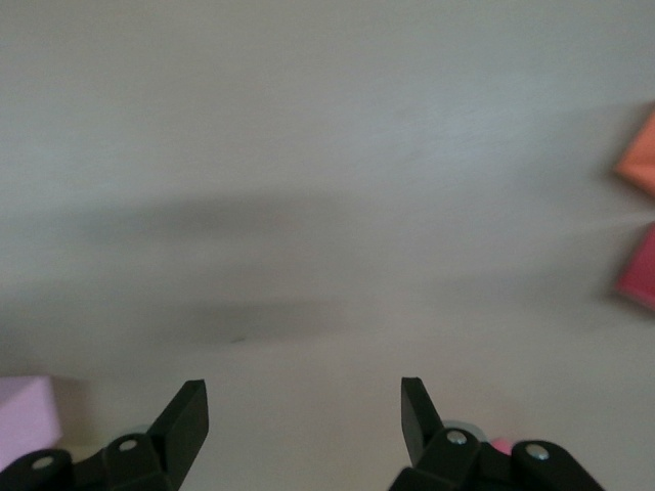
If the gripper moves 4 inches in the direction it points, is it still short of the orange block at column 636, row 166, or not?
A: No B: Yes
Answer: B: Yes
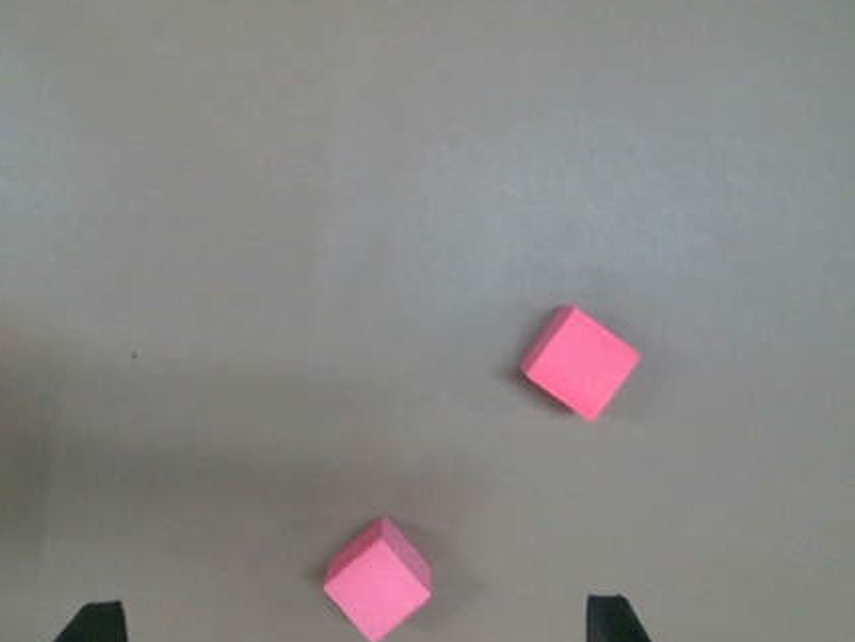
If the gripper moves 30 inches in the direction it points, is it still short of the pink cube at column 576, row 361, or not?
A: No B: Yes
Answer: A: No
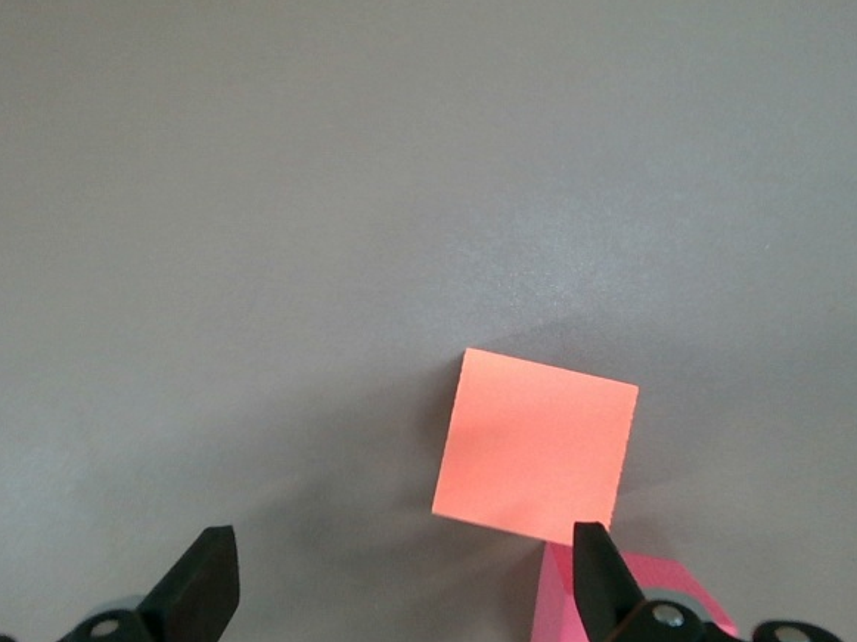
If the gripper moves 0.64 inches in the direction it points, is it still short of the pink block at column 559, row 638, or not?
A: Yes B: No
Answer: A: Yes
